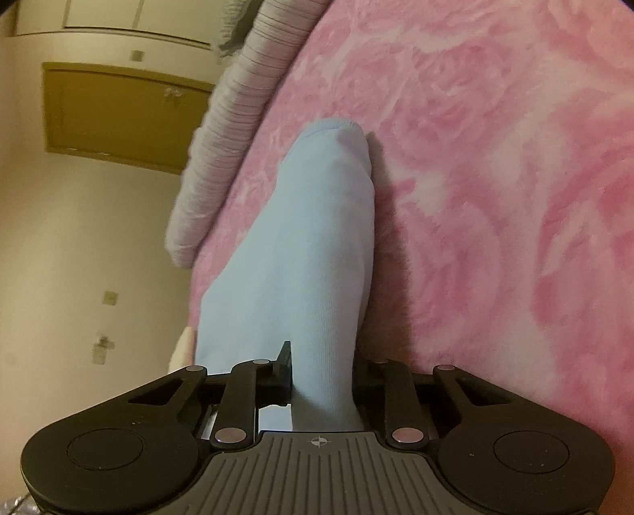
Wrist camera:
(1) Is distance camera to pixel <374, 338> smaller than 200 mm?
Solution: Yes.
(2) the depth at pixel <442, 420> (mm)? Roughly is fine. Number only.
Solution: 72
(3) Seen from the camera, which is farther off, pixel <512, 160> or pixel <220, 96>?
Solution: pixel <220, 96>
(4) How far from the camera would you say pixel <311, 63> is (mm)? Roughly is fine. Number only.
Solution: 366
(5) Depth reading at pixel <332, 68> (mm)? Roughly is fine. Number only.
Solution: 299
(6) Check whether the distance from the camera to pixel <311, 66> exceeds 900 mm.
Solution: No.
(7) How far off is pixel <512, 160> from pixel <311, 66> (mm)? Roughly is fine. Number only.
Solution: 359
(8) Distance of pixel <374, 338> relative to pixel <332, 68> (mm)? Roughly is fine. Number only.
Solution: 301
